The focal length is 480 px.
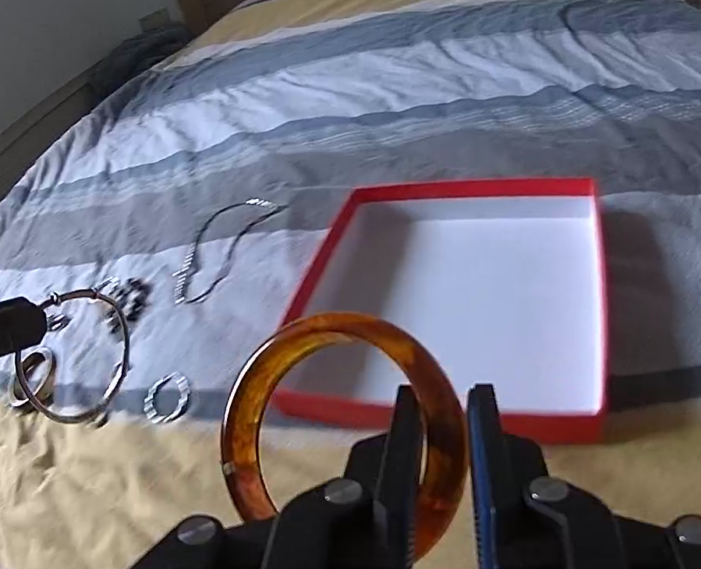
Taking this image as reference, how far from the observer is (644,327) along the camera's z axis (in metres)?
0.265

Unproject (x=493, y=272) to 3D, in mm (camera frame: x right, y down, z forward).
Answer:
(106, -9, 345)

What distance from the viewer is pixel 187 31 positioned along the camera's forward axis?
1778mm

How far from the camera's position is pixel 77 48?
5.516ft

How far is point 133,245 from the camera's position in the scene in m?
0.550

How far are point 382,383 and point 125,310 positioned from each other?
0.289 meters

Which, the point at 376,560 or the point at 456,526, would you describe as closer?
the point at 376,560

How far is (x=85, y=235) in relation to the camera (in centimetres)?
62.9

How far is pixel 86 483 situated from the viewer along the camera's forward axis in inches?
12.09

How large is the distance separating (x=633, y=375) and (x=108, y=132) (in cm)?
119.0

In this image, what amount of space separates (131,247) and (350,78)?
46.3cm

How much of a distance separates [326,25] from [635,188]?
107.7 centimetres

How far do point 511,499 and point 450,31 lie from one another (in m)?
1.003

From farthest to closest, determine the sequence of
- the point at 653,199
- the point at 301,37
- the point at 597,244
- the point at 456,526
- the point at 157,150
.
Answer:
1. the point at 301,37
2. the point at 157,150
3. the point at 653,199
4. the point at 597,244
5. the point at 456,526

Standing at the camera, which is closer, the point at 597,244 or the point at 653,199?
the point at 597,244

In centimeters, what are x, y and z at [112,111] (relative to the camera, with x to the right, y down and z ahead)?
(-68.8, -46.6, 116.5)

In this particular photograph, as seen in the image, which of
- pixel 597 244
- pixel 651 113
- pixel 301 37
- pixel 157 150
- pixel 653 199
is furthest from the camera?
pixel 301 37

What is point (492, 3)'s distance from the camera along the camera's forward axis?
3.310 ft

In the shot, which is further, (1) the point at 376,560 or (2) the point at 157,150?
(2) the point at 157,150

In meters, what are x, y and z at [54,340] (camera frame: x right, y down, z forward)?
(-0.333, 0.061, 0.458)

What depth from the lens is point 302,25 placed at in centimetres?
124.2

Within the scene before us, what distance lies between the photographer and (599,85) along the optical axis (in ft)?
1.741

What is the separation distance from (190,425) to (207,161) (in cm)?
44.8
